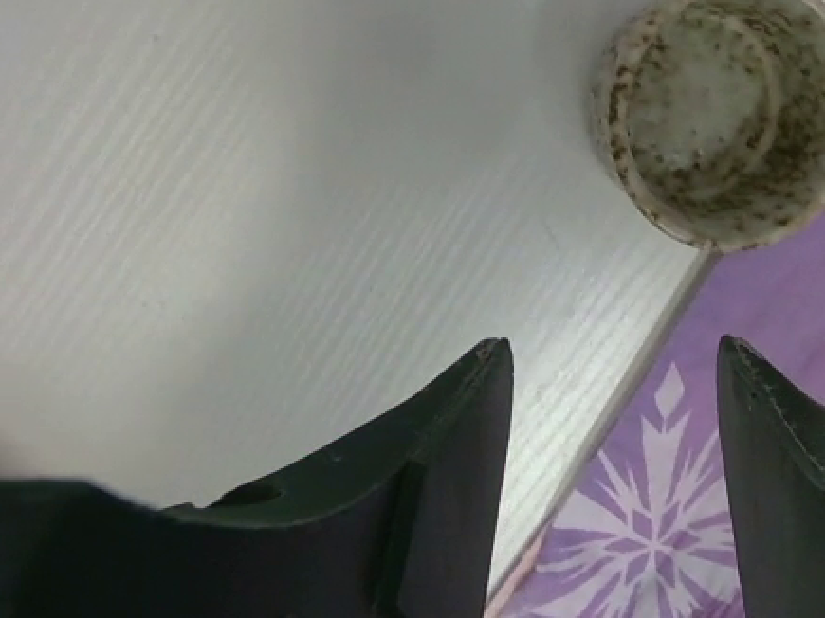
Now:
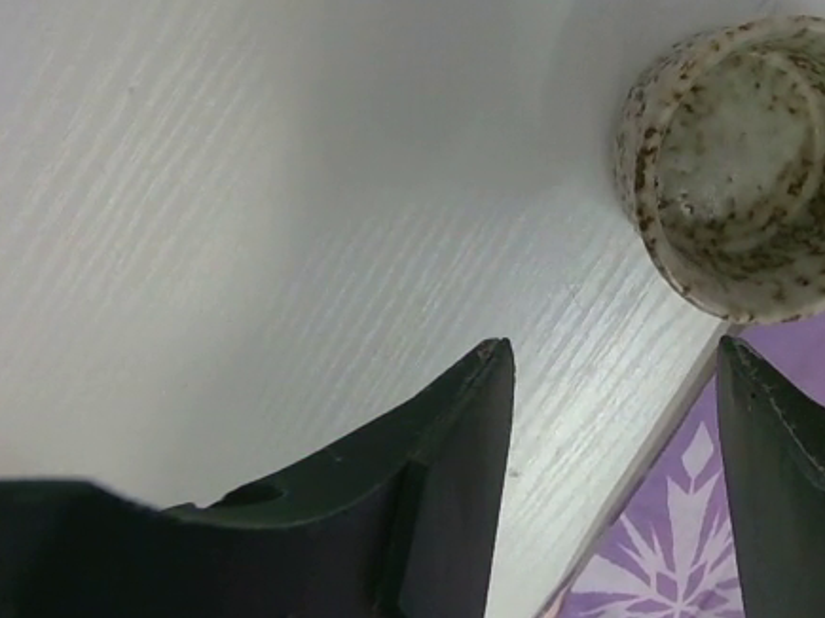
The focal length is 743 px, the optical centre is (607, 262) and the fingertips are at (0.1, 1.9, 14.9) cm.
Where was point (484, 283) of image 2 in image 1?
[471, 230]
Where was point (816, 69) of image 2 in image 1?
[768, 30]
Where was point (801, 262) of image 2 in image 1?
[758, 202]
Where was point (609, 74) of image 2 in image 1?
[585, 38]
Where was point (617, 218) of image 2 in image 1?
[593, 165]
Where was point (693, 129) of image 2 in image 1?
[660, 85]
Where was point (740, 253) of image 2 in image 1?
[705, 199]
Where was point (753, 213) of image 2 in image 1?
[716, 163]
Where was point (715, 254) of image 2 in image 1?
[682, 201]
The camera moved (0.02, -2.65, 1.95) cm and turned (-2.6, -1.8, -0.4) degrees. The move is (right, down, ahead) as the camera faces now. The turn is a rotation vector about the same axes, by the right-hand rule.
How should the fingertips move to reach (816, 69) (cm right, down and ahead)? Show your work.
Same point in image 1: (768, 30)
Lens distortion: small
With the camera's turn undone = (768, 30) rotated by (2.6, 1.8, 0.4) degrees = (797, -8)
Disparity in y = -8 − 69 = -77 px
Pixels from centre = -8 − 262 = -270 px
Depth = (focal length × move down − pixels from centre × move ahead) / disparity = (743 × (-2.65) − (-270) × 1.95) / (-77) = (-1968.95 − (-526.5)) / (-77) = -1442.45 / (-77) = 18.7 cm
Right of the camera = (x − centre x) × depth / focal length = (816 − 607) × 18.7 / 743 = 5.3 cm
Down from the camera = (y − centre y) × depth / focal length = (69 − 262) × 18.7 / 743 = -4.9 cm
From the fingertips = (right, down, depth) − fingertips = (5.3, -4.9, 18.7) − (0.1, 1.9, 14.9) = (5.2, -6.8, 3.8) cm
If I closed now, would that point be between the fingertips? no
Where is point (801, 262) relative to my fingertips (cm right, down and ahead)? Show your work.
Same point in image 1: (758, 202)
Lens distortion: small
With the camera's turn undone = (758, 202) rotated by (2.6, 1.8, 0.4) degrees = (784, 169)
Disparity in y = 169 − 262 = -93 px
Pixels from centre = 169 − 262 = -93 px
Depth = (focal length × move down − pixels from centre × move ahead) / disparity = (743 × (-2.65) − (-93) × 1.95) / (-93) = (-1968.95 − (-181.35)) / (-93) = -1787.6 / (-93) = 19.2 cm
Right of the camera = (x − centre x) × depth / focal length = (801 − 607) × 19.2 / 743 = 5.0 cm
Down from the camera = (y − centre y) × depth / focal length = (262 − 262) × 19.2 / 743 = 0.0 cm
From the fingertips = (right, down, depth) − fingertips = (5.0, 0.0, 19.2) − (0.1, 1.9, 14.9) = (4.9, -1.9, 4.3) cm
If I closed now, would that point be between the fingertips? no
